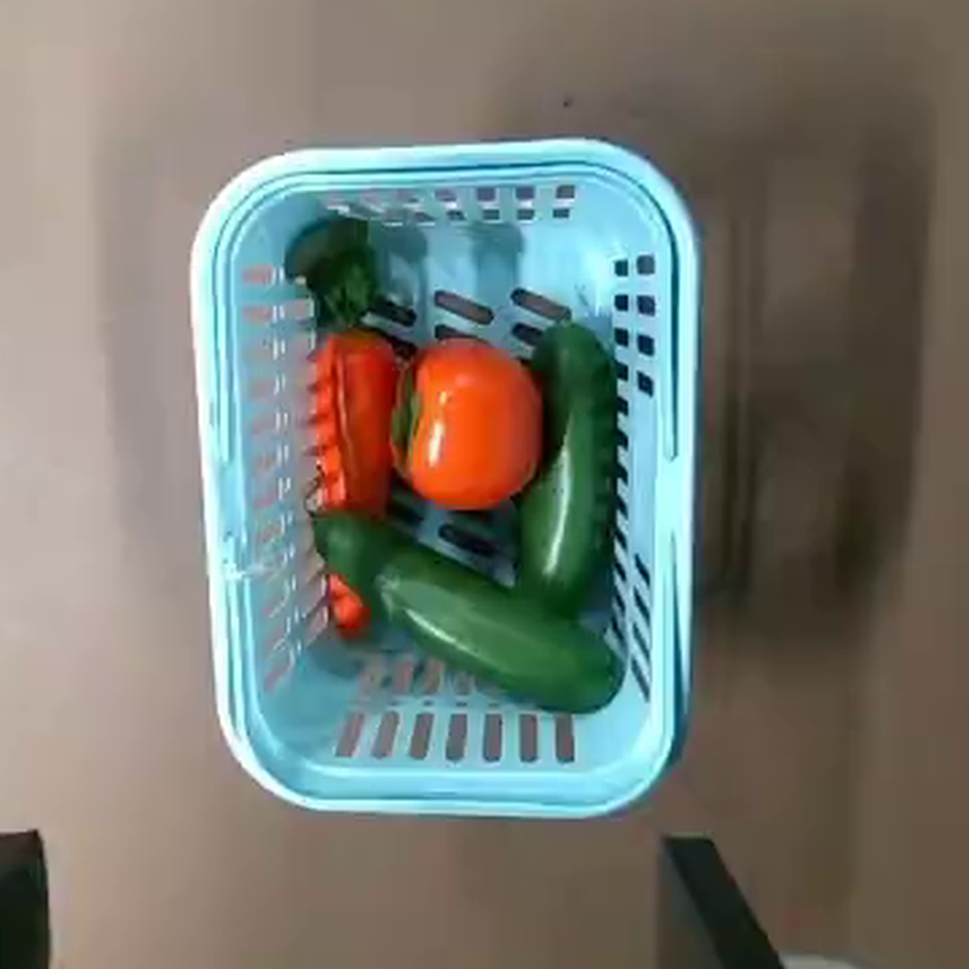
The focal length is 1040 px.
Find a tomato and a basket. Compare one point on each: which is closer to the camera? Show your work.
Tomato: pixel (471, 425), depth: about 49.0 cm
Basket: pixel (505, 237), depth: about 54.2 cm
Compare the depths: 49.0 < 54.2
Closer: tomato
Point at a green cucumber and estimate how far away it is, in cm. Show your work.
Pixel: (481, 626)
Opposite edges: (314, 536), (612, 695)
Size in the image = sqrt((612 - 314)^2 + (695 - 536)^2) = 338 px
Real size: about 16.7 cm
Depth = focal length * real size / size in the image = 1040 * 16.7 / 338 = 51.4 cm
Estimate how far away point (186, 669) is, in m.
0.609
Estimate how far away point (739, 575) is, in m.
0.565
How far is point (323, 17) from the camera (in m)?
0.532
